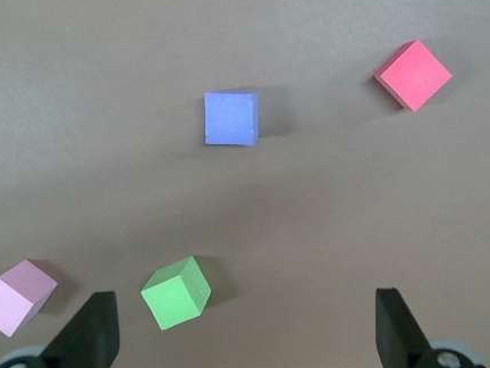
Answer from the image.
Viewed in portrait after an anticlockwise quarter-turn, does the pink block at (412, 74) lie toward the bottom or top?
top

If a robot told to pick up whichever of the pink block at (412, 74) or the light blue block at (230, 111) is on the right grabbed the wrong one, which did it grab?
the light blue block

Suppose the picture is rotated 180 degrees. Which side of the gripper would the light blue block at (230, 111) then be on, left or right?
right

